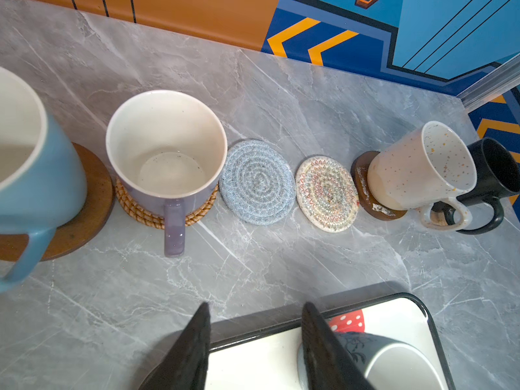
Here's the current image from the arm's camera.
Aligning the TCP with the rattan coaster near (127, 205) requires a shift to the left.
Counting only the direction the gripper points, the grey-blue crochet coaster near (257, 183) is ahead of the jaw tips by 19.3 cm.
Straight-line range from the fingertips to the brown wooden disc near (4, 247): 22.5 cm.
Along the gripper's own axes, the lavender mug is offset from the fingertips by 8.9 cm left, 3.5 cm up and 16.1 cm forward.
The forward distance from the fingertips along the gripper's axis to the rattan coaster near (127, 205) is 13.4 cm.
